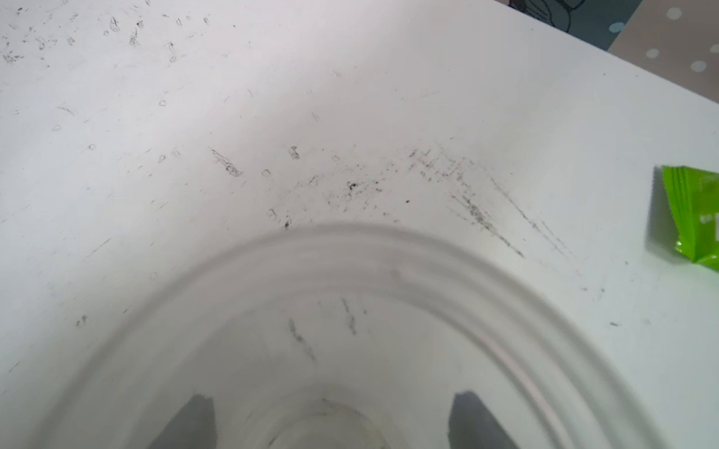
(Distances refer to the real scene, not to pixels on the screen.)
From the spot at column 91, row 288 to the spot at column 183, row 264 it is thirty-six millimetres.
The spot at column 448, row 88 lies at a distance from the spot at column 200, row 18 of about one hundred sixty-three millimetres.
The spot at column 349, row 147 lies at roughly one hundred ninety-nine millimetres from the camera.
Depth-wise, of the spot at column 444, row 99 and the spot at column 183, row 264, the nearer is the spot at column 183, row 264.
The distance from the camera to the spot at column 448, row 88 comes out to two hundred twenty-seven millimetres.
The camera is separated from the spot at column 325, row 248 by one hundred seventy-one millimetres.
